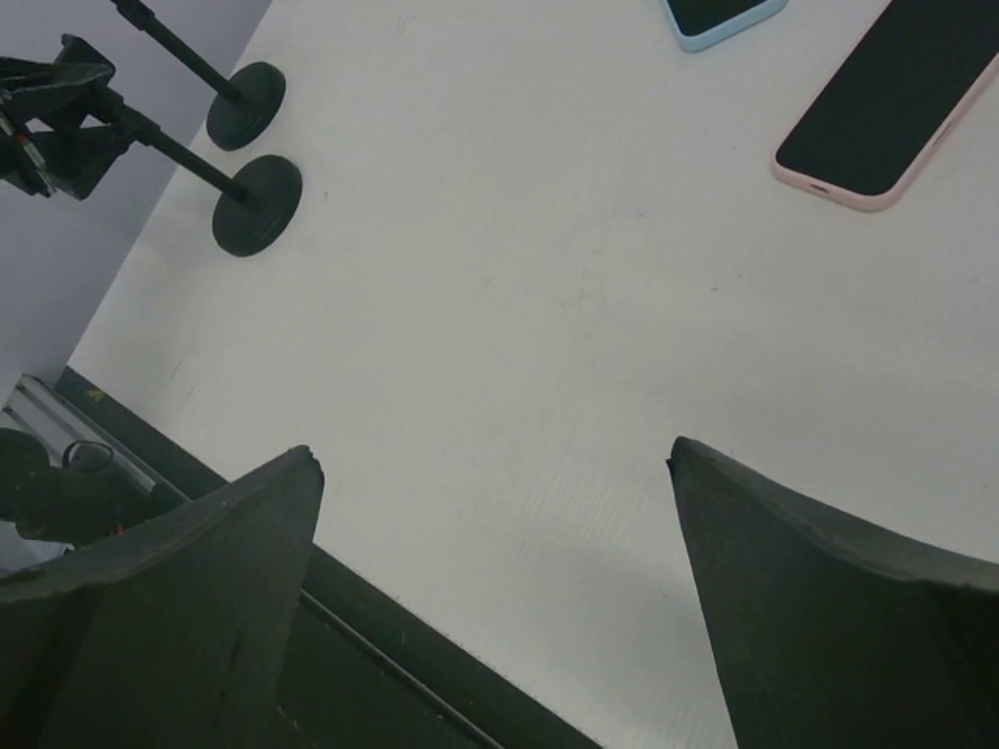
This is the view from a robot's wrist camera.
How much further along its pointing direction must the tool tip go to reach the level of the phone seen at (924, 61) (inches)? 10.7
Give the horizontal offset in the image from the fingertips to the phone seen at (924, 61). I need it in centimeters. 23.8 right
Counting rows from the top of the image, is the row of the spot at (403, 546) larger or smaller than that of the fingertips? larger
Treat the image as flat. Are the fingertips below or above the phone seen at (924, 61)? below
